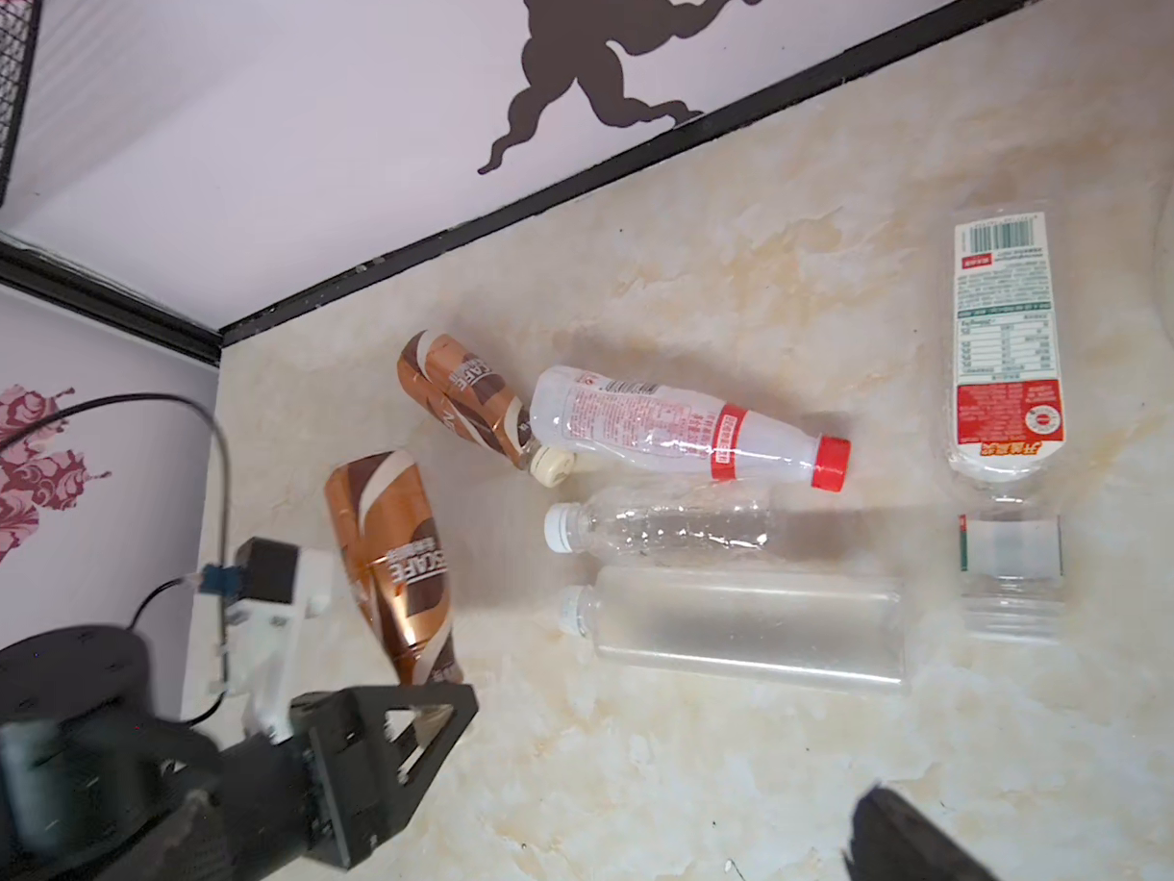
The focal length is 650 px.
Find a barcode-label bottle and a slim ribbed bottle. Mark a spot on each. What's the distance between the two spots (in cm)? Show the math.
Barcode-label bottle: at (1008, 340), depth ~ 31.2 cm
Slim ribbed bottle: at (660, 526), depth ~ 43.2 cm
Difference across the image ~ 17.4 cm
Depth difference = 43.2 - 31.2 = 12.0 cm
Distance = sqrt(difference across the image**2 + depth difference**2) = sqrt(17.4**2 + 12.0**2) = 21.1 cm
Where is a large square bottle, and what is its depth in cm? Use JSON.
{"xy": [738, 626], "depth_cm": 38.5}
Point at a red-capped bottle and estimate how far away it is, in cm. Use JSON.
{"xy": [679, 432], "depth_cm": 40.2}
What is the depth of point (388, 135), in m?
0.552
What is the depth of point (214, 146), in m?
0.559
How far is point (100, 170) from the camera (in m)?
0.579
